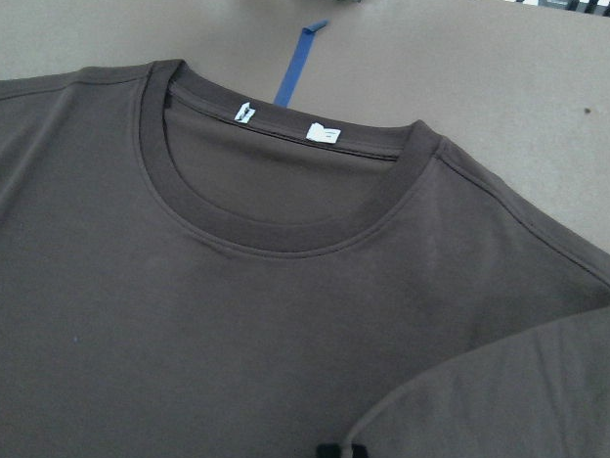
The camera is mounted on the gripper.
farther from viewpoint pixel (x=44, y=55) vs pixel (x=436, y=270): pixel (x=44, y=55)
